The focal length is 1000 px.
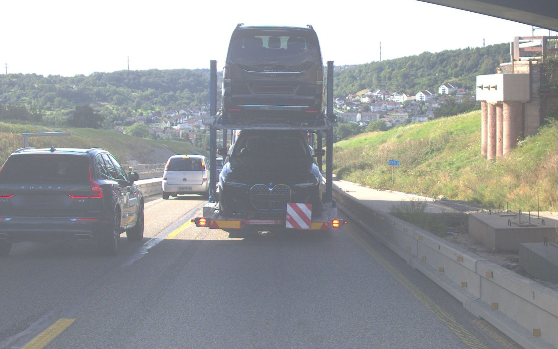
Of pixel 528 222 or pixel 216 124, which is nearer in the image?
pixel 216 124

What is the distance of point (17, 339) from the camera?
8.23m

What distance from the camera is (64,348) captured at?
25.9ft

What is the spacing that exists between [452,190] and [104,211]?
2641 centimetres

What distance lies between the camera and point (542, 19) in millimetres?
20015

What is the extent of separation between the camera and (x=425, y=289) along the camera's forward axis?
11.4 metres

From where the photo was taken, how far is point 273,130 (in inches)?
695

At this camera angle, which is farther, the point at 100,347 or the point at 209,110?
the point at 209,110

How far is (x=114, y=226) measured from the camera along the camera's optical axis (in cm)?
1379

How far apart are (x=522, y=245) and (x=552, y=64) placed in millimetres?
25169

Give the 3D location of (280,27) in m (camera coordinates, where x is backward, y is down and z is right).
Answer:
(-17.23, -2.47, 0.06)

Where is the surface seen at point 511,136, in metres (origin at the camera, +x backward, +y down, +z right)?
(-46.92, -1.61, 11.04)

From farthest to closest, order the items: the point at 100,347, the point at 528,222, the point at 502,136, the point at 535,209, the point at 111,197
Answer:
the point at 502,136, the point at 535,209, the point at 528,222, the point at 111,197, the point at 100,347

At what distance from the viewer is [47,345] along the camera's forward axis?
795 cm

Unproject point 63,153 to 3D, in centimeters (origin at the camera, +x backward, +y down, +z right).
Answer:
(-1380, -24, -296)

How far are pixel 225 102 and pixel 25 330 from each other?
1230 centimetres

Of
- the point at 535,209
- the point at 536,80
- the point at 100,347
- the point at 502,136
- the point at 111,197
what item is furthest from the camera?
the point at 502,136

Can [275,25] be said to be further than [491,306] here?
Yes

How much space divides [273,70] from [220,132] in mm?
3371

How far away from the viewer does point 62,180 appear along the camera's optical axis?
13.5 m

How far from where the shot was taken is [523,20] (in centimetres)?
2118

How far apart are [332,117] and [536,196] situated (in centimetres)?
1239

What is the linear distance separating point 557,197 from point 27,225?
18010mm
